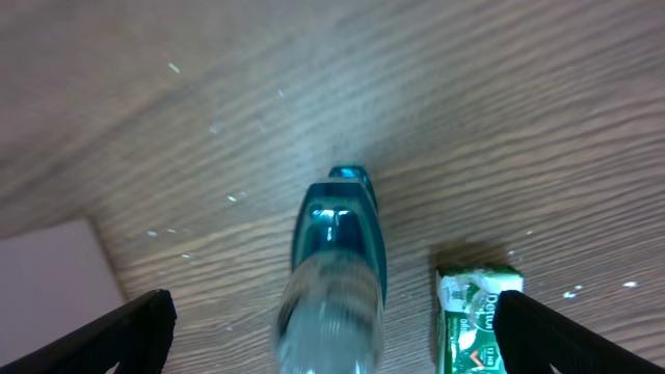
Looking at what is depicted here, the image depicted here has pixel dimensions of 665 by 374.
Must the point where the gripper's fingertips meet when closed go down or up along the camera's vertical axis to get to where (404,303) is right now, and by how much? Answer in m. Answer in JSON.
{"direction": "down", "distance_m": 0.058}

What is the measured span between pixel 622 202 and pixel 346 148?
20.3cm

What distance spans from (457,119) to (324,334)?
201 millimetres

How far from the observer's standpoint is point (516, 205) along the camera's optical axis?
24.8 cm

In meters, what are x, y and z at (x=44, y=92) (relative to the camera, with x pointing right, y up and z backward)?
(-0.234, 0.076, -0.273)

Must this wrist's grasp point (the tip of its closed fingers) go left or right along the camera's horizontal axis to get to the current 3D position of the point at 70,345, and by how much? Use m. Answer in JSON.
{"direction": "left", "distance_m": 0.049}

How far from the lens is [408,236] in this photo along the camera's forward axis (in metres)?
0.259

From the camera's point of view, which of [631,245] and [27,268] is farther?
[27,268]

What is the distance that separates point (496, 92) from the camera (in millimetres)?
241

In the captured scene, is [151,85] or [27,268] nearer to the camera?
[151,85]

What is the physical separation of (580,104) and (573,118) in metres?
0.011

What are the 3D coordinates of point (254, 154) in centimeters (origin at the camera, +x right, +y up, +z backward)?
(-5.9, 2.4, -26.3)

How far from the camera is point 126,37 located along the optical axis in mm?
262

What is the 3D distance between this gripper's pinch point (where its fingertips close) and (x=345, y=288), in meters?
0.012

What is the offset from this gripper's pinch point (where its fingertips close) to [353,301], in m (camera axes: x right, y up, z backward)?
(0.007, 0.000, -0.006)

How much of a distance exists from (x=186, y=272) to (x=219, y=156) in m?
0.102

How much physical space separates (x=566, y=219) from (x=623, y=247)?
46mm

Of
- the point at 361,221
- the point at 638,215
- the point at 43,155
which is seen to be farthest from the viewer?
the point at 43,155

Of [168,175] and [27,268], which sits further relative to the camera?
[27,268]

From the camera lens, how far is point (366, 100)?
250mm

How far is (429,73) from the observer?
24.3cm

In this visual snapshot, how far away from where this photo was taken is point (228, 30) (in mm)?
253

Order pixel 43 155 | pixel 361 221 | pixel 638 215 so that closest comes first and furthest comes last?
1. pixel 361 221
2. pixel 638 215
3. pixel 43 155

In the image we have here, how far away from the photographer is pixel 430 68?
24.3 cm

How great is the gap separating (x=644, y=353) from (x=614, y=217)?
0.353 ft

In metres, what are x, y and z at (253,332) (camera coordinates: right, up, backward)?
(-0.064, -0.123, -0.281)

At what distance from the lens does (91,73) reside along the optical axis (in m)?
0.267
